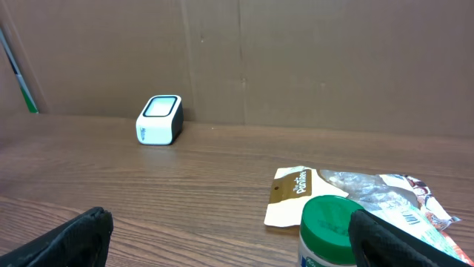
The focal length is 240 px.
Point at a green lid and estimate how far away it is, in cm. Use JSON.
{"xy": [328, 210], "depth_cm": 23.5}
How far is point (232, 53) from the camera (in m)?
0.589
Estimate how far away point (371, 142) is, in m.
0.520
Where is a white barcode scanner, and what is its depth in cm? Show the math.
Position in the image: (160, 119)
Opposite edges: (137, 119), (183, 119)
Size in the image = 183 - 137 = 46 px
Actual size ≈ 11.2 cm
Distance = focal length · actual size / size in the image = 240 · 11.2 / 46 = 58.4 cm
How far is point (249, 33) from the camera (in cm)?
55.7
